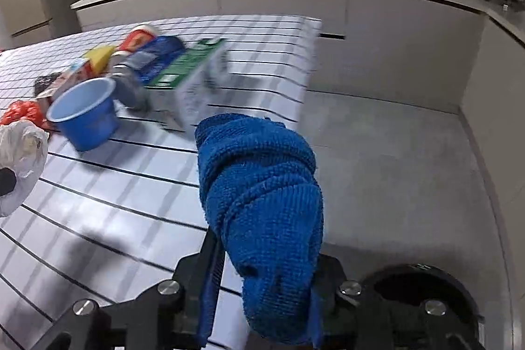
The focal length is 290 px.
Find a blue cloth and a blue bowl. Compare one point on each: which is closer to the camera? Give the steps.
Blue cloth: pixel (259, 192), depth ≈ 9.1 cm
Blue bowl: pixel (84, 114), depth ≈ 25.1 cm
Compare the depths: 9.1 < 25.1
Closer: blue cloth
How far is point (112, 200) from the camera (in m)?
0.232
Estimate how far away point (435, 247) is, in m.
1.017
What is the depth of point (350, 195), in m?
1.266
